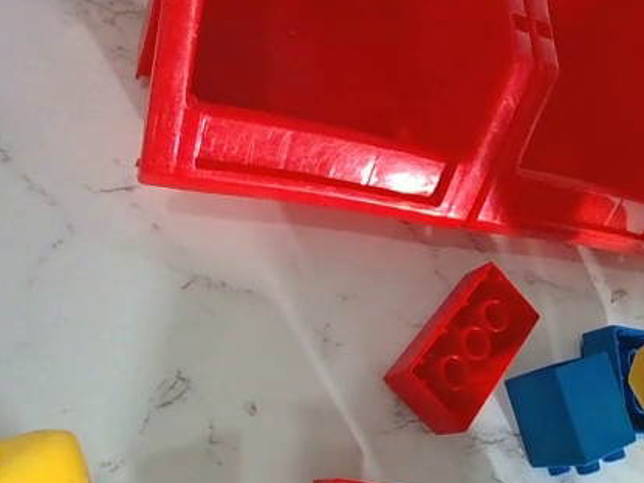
Prompt: Judging by depth only, is the surface at <629, 138> nearer to the viewer than the surface at <58, 222>?
Response: Nope

Prompt: Depth of the surface at <313, 322> from the viewer in inches? Leave out the unit.
Response: 8.9

Prompt: Between the surface at <58, 222> and the surface at <240, 358>, how far is it in inches? Leave out the unit.
Response: 2.9

Prompt: How do the surface at <429, 265> and the surface at <240, 358> compare, which is closer to the camera?
Response: surface at <240, 358>

Prompt: Camera distance of the surface at <262, 177> in inches? Leave out the unit.
Response: 7.9

Prompt: The surface at <500, 435> closer than 20 inches to the lens?
Response: Yep

